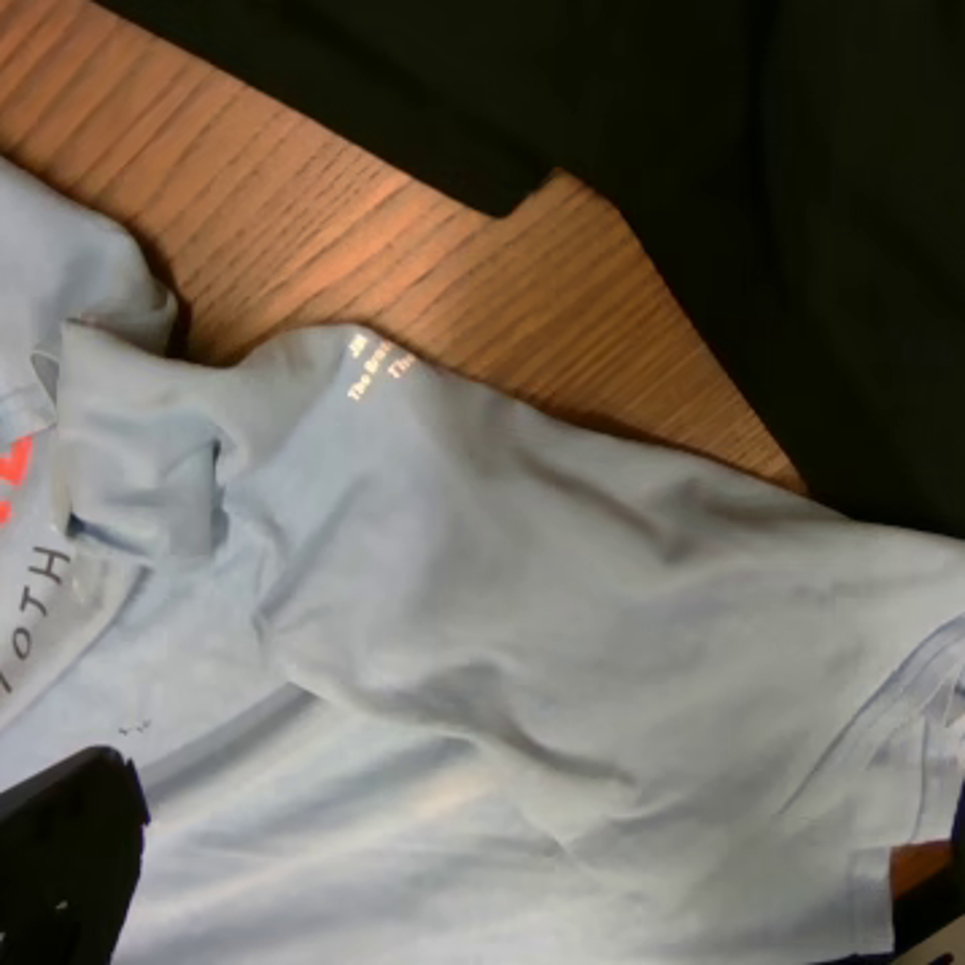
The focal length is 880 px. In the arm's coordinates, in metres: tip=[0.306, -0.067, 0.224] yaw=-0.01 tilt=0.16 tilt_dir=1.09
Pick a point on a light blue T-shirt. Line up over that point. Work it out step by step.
Light blue T-shirt: at (545, 704)
Going straight down, the gripper lands at: (505, 392)
Error right in the picture ~ 0.014 m
Error up in the picture ~ -0.127 m
Picture right, in the arm's axes = (cos(yaw), sin(yaw)) = (cos(-0.01), sin(-0.01)) = (1.000, -0.010)
Picture up, in the arm's axes = (-sin(yaw), cos(yaw)) = (0.010, 1.000)
Move = error right * picture right + error up * picture up = 0.014 * (1.000, -0.010) + (-0.127) * (0.010, 1.000) = (0.013, -0.127) m
Target = tip + move = (0.306, -0.067) + (0.013, -0.127) = (0.319, -0.194) m
Distance to move = sqrt(0.013**2 + (-0.127)**2) = 0.128 m
Lined up already (within 0.02 m)? 0.128 >= 0.02, so no
